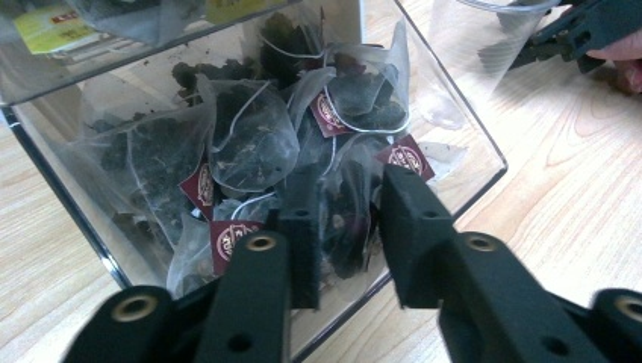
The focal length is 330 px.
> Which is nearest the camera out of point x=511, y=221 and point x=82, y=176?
point x=82, y=176
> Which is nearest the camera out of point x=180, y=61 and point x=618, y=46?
point x=180, y=61
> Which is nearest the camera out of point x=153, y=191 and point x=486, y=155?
point x=153, y=191
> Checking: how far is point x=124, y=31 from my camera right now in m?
0.070
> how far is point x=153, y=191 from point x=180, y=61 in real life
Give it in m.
0.059
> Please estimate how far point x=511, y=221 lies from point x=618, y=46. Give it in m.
0.155
